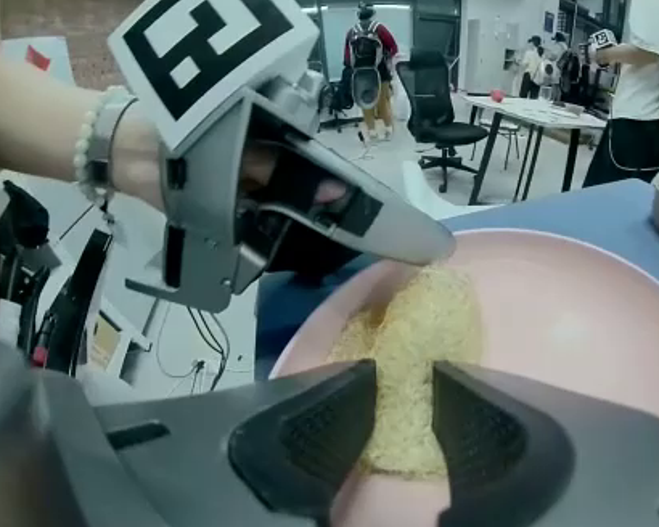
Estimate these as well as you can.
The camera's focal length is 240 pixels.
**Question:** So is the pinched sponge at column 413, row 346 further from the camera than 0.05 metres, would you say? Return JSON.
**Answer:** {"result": true}

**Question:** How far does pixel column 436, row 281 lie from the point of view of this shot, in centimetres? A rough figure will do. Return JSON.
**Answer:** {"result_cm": 12}

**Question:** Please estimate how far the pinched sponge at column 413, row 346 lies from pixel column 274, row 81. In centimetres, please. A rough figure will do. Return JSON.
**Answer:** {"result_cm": 13}

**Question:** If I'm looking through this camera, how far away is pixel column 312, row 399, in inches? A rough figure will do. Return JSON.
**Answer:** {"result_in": 3}

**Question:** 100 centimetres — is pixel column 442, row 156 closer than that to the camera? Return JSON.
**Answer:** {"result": false}

